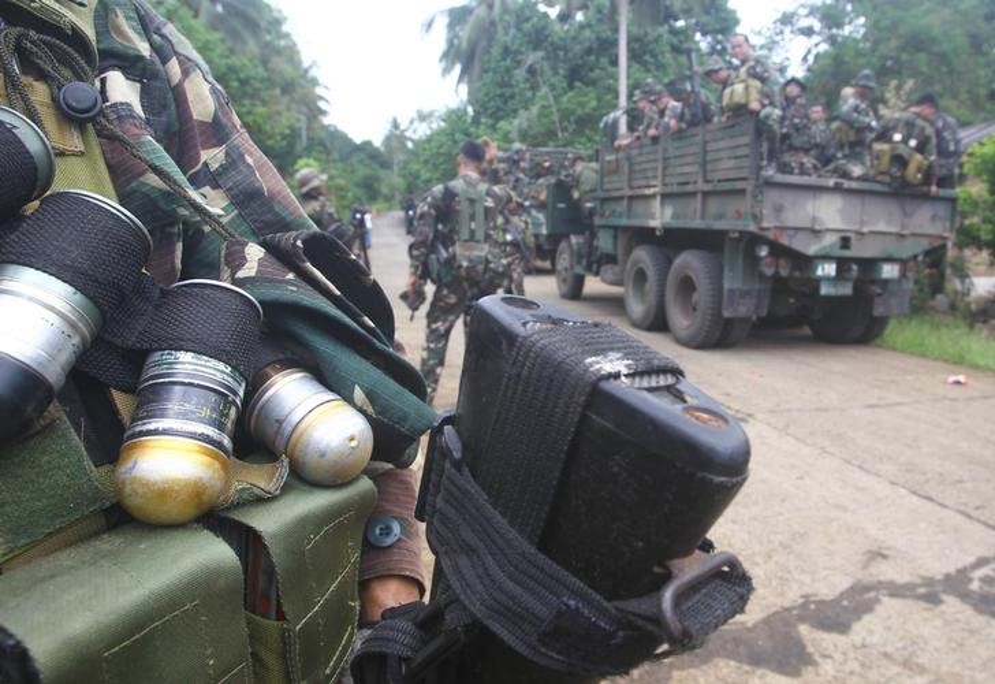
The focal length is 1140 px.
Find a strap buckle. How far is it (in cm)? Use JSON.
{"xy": [436, 452], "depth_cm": 50.0}
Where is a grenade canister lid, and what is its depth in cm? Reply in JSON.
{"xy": [114, 211], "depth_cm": 45.0}
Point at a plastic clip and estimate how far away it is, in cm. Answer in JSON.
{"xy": [686, 583], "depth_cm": 40.2}
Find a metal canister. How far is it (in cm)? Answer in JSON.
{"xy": [179, 434], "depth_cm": 43.1}
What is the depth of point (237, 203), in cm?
60.3
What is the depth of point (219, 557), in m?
0.435
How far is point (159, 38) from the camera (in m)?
0.614
